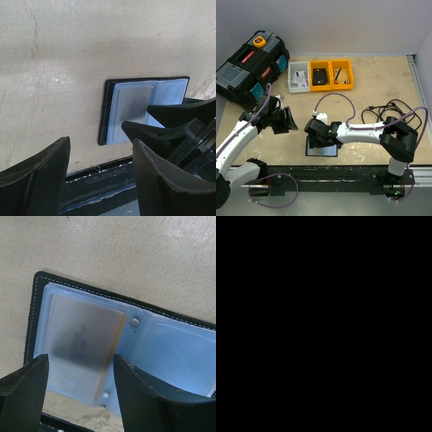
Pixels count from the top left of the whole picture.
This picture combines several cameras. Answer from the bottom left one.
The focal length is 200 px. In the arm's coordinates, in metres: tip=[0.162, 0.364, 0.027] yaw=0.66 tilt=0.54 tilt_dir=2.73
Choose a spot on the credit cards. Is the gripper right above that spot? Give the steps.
Credit cards: at (87, 333)
Where the gripper would land: (84, 354)
Error right in the image ~ 0.002 m
Error up in the image ~ 0.019 m
Image right, in the arm's axes = (cos(yaw), sin(yaw)) = (cos(0.66), sin(0.66)) = (0.790, 0.613)
Image up, in the arm's axes = (-sin(yaw), cos(yaw)) = (-0.613, 0.790)
Move = error right * image right + error up * image up = 0.002 * (0.790, 0.613) + 0.019 * (-0.613, 0.790) = (-0.010, 0.016) m
Goal = tip + move = (0.162, 0.364) + (-0.010, 0.016) = (0.152, 0.380) m
Length of the move = sqrt((-0.010)**2 + 0.016**2) = 0.019 m
Lined up (within 0.02 m)? 0.019 < 0.02, so yes
